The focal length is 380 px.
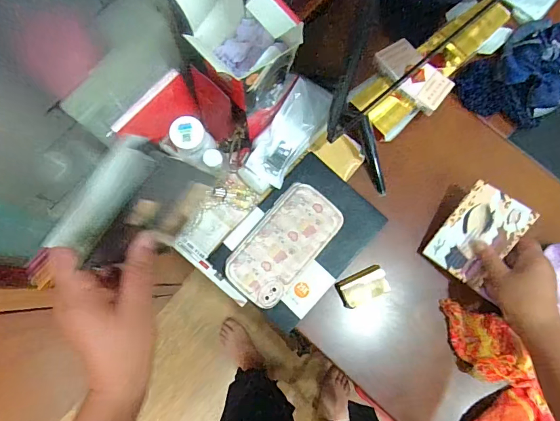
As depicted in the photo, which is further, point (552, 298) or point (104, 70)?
point (552, 298)

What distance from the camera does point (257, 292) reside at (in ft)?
1.598

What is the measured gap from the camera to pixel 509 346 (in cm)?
48.6

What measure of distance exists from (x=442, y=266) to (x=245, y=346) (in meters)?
0.866

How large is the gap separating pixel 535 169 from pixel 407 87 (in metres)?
0.224

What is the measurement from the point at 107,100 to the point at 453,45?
1.560 feet

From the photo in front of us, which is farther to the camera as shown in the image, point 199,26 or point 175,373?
point 175,373

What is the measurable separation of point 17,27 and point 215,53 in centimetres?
17.8

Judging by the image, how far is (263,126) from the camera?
52.2cm

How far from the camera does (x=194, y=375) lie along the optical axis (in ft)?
4.054

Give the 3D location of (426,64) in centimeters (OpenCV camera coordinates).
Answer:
(20.4, -20.2, 53.2)

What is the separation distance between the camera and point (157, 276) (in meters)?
1.202

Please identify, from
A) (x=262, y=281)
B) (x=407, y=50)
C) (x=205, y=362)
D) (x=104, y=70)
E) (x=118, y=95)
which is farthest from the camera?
(x=205, y=362)

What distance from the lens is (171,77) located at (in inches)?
17.38

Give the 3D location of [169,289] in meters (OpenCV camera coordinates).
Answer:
(-0.360, 0.256, 1.242)

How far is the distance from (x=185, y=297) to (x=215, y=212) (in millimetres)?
808

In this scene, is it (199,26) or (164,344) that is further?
(164,344)

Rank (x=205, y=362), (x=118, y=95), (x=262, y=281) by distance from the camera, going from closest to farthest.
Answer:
(x=118, y=95)
(x=262, y=281)
(x=205, y=362)

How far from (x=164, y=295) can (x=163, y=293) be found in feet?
0.045

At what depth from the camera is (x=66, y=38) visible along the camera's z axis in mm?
340

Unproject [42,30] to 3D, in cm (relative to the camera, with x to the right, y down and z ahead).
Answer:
(-20.0, -15.1, 32.3)

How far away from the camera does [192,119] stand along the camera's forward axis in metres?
0.449

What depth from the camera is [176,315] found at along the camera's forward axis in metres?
1.262
